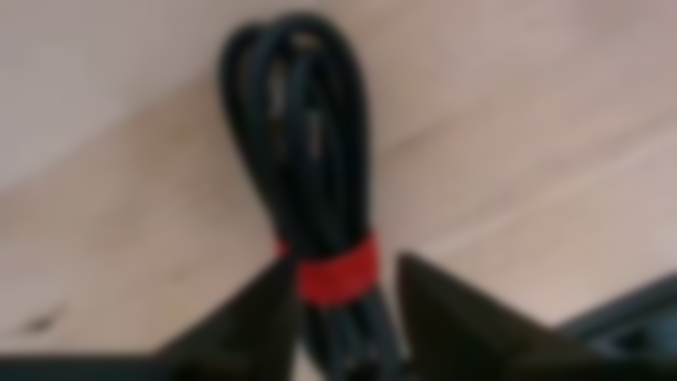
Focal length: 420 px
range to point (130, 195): 127 millimeters
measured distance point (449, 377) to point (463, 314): 14 millimeters
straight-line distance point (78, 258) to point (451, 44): 137 millimeters
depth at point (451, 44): 124 millimeters
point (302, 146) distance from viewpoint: 104 millimeters
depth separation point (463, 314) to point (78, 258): 61 millimeters
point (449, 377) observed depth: 77 millimeters
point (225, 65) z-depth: 108 millimeters
